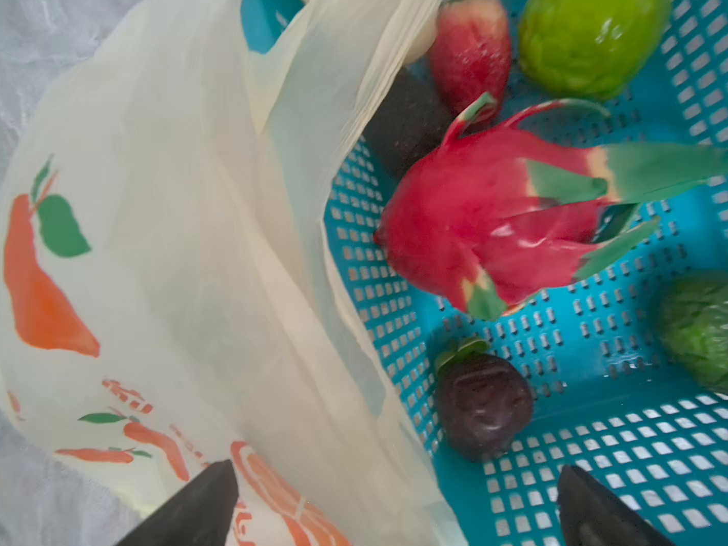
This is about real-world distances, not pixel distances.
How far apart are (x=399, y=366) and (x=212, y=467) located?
123 mm

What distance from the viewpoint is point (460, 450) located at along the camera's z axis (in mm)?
207

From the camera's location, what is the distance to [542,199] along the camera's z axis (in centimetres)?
14.6

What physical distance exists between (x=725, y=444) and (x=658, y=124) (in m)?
0.18

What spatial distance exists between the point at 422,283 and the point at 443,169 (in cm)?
6.0

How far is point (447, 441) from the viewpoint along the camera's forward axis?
0.699 feet

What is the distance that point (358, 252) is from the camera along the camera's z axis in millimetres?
195

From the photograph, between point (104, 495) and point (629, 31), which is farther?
point (104, 495)

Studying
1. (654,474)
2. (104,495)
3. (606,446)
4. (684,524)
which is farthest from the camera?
(104,495)

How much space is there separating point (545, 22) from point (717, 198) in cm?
14.6

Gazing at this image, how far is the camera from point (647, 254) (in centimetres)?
20.2

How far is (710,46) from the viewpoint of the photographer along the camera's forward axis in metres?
0.17

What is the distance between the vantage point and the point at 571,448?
0.19 meters

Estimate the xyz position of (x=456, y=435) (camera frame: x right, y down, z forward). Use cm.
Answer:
(5.7, 9.2, 20.3)

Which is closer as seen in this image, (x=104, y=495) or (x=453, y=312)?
(x=453, y=312)

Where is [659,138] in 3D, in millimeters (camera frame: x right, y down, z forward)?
(189, -80, 199)

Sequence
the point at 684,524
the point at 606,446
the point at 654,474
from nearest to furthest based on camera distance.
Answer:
the point at 684,524 → the point at 654,474 → the point at 606,446

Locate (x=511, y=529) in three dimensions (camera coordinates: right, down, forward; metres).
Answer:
(0.077, 0.124, 0.169)

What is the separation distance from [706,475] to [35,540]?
20.85 inches

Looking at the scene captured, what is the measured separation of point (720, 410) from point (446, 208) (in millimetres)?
192

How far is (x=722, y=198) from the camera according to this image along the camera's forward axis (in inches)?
7.30

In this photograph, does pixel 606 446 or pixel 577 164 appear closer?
pixel 577 164

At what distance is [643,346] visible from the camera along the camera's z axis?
0.20 metres
